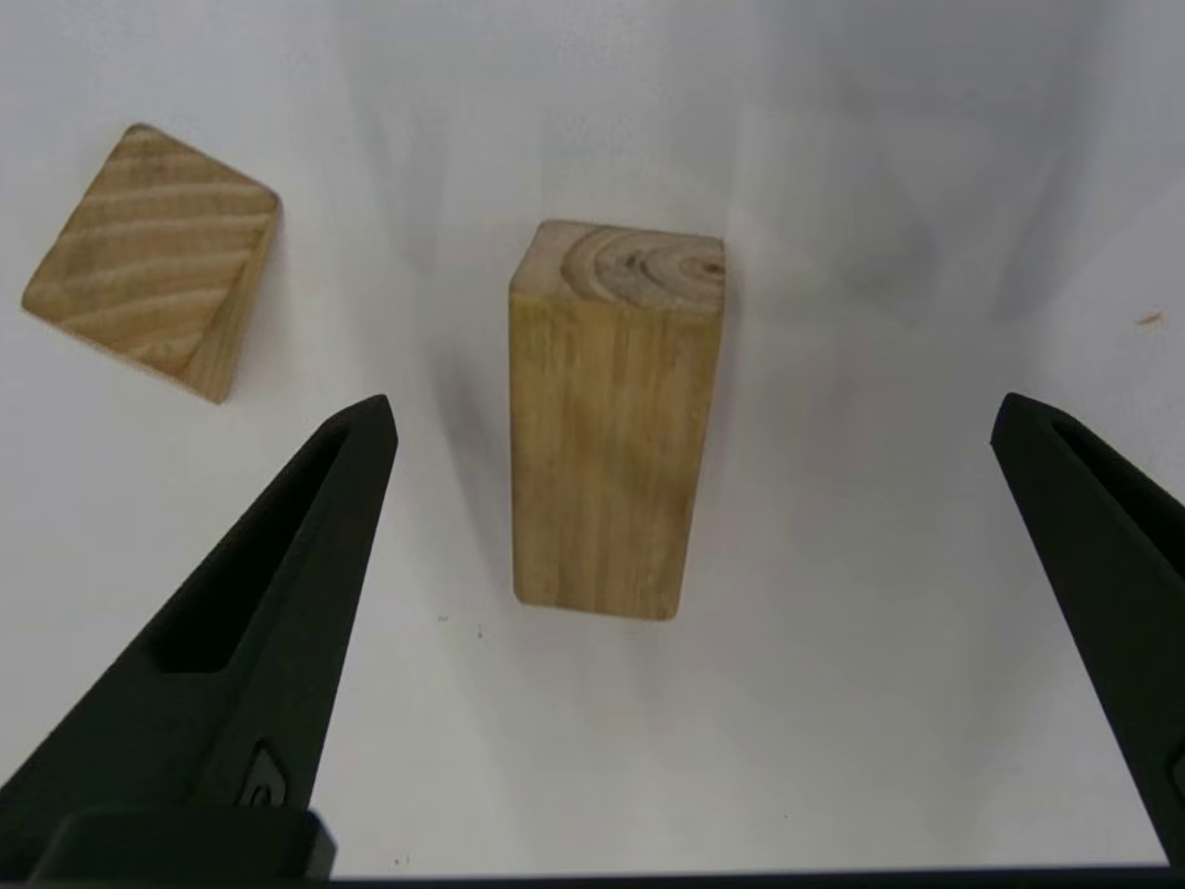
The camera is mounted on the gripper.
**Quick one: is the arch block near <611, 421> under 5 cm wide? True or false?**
True

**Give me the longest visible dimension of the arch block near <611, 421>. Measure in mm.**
Around 64 mm, longest side.

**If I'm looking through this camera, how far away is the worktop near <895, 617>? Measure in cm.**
That's 17.8 cm.

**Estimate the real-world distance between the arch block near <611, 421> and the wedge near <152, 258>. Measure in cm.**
I'd say 7.8 cm.

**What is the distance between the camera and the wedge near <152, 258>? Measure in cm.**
The depth is 12.4 cm.

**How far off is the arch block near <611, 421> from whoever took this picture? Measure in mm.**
The arch block near <611, 421> sits about 115 mm away.

